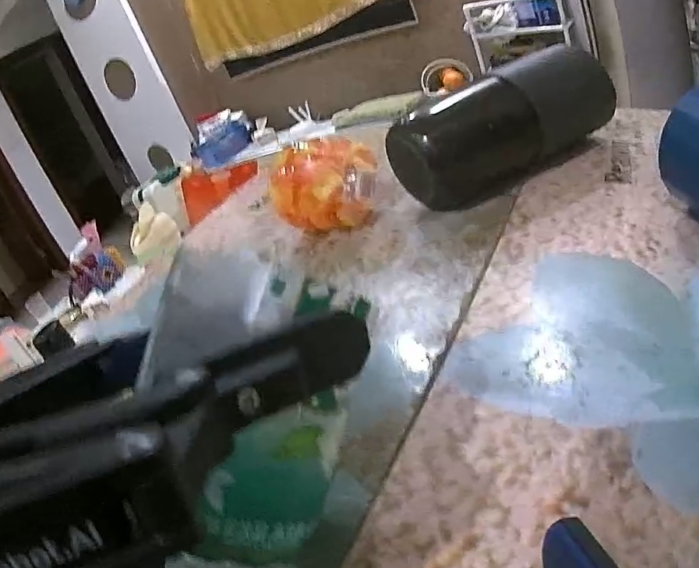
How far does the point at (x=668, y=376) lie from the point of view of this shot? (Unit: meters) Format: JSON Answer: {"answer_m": 0.148}
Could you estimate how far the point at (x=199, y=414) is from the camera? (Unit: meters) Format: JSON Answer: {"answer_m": 0.079}
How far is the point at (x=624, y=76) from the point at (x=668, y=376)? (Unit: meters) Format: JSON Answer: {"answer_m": 1.529}
